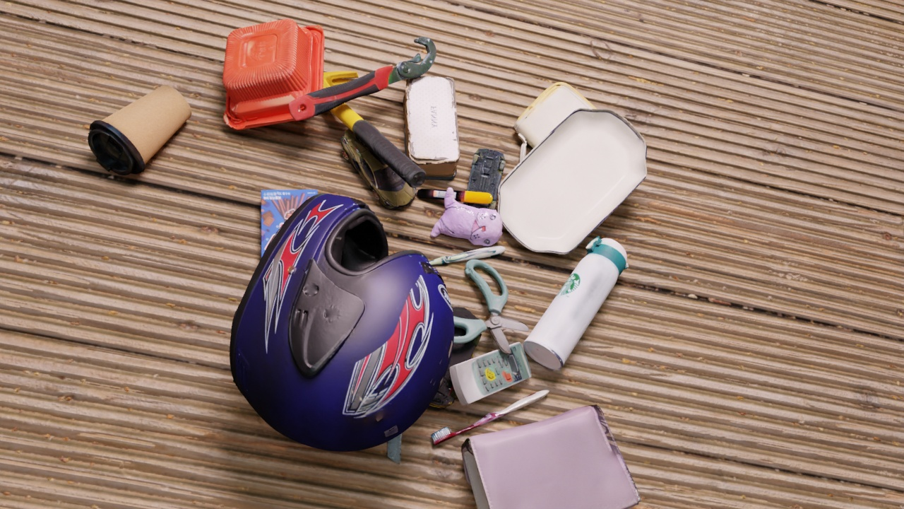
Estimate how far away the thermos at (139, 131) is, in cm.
97.0
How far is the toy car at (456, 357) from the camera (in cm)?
93.3
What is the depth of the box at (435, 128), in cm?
106.9
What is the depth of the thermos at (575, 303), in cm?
98.9
